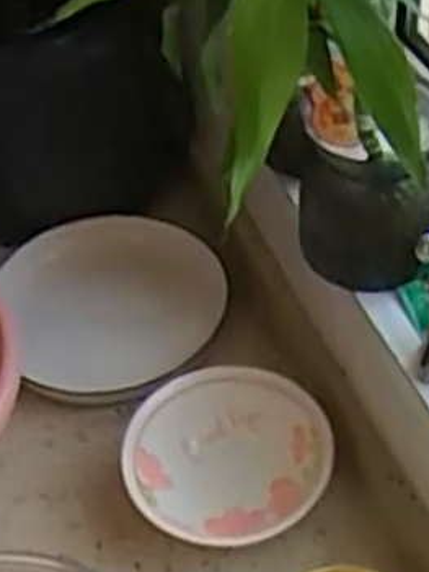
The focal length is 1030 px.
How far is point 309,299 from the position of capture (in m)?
0.841

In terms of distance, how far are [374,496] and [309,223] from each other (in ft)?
0.669

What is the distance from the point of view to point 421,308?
713 mm

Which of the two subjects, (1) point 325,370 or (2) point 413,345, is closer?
(2) point 413,345

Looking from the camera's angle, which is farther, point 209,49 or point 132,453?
point 132,453

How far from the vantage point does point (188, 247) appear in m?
0.916

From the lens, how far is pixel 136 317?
0.908 m

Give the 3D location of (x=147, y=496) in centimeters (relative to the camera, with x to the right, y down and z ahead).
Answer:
(-4.7, 14.9, 74.5)

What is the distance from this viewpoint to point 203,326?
0.900m

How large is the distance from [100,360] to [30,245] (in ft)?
0.409

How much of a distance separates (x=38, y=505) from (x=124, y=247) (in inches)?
9.40

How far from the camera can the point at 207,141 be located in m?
0.962

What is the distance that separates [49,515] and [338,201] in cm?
32.1

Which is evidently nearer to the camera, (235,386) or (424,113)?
(424,113)

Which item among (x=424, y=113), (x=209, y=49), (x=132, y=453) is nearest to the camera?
(x=209, y=49)

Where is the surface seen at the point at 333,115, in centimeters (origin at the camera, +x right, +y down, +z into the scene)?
(7.7, -11.1, 66.7)

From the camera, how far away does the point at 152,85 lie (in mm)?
903

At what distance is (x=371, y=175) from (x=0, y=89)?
41.9 cm

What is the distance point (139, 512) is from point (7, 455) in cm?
13.7

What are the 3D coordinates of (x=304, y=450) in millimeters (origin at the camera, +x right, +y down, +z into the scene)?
(68, 123, 777)

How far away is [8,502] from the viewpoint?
806 millimetres

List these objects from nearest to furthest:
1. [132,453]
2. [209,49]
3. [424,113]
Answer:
[209,49], [424,113], [132,453]

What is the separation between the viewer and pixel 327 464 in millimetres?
758
